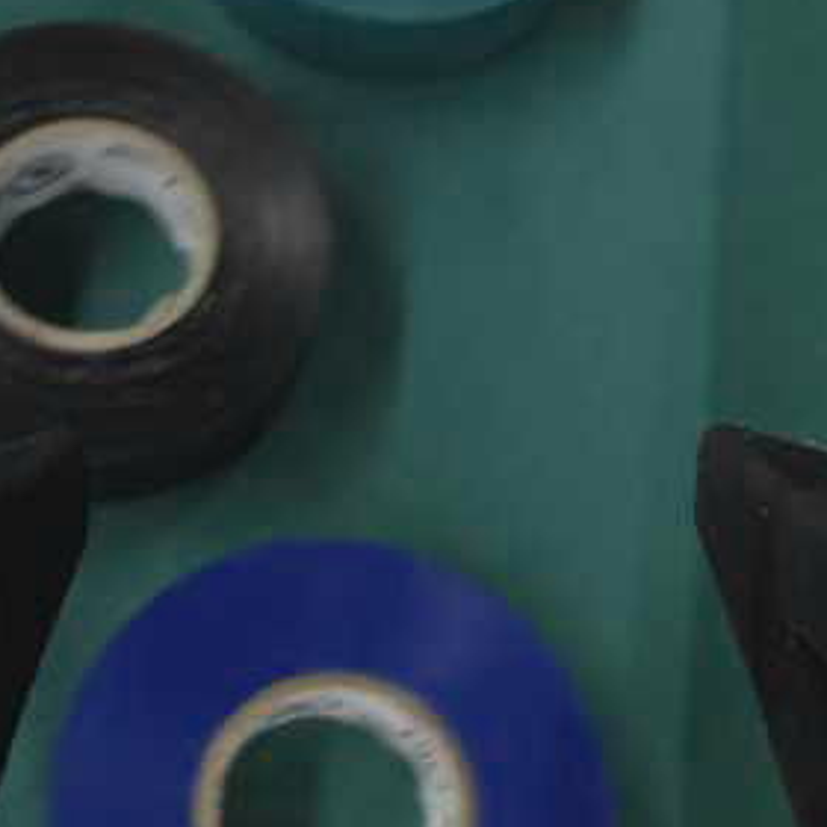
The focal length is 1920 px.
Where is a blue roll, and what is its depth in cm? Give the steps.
Position in the image: (349, 633)
Endpoints: (54, 784), (606, 784)
Size in pixels = 606 - 54 = 552 px
Real size ≈ 7.2 cm
Depth = focal length × real size / size in pixels = 1920 × 7.2 / 552 = 25.0 cm
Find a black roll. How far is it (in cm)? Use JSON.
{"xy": [36, 116], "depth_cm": 27.9}
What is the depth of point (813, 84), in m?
0.320
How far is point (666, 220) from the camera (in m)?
0.308
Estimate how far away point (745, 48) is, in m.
0.321
